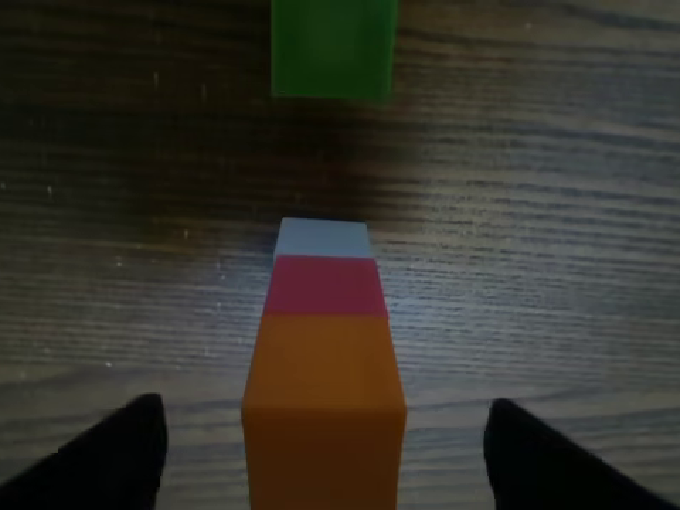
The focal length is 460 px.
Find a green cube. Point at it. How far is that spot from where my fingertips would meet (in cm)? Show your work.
Where the fingertips would meet: at (321, 426), depth ≈ 9.6 cm
Green cube: at (335, 34), depth ≈ 9.3 cm
Ahead = object depth − fingertip depth = 9.3 − 9.6 = -0.3 cm
Right of the fingertips ≈ 0.3 cm
Down from the fingertips ≈ -8.1 cm
Distance = √(ahead² + right² + down²) = √((-0.3)² + 0.3² + (-8.1)²) = 8.1 cm
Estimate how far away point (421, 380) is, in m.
0.16
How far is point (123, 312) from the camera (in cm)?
15.3
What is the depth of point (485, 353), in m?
0.16
